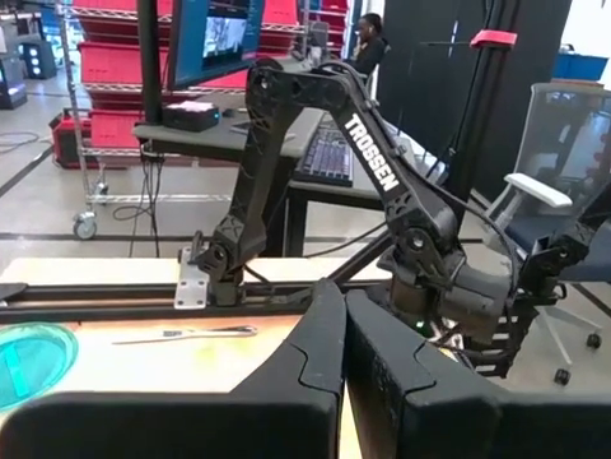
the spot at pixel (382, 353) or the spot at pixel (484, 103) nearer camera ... the spot at pixel (382, 353)
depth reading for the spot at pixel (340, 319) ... 83mm
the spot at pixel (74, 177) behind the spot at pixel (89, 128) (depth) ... 584mm
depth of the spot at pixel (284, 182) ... 1043mm
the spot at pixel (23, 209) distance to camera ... 2428mm
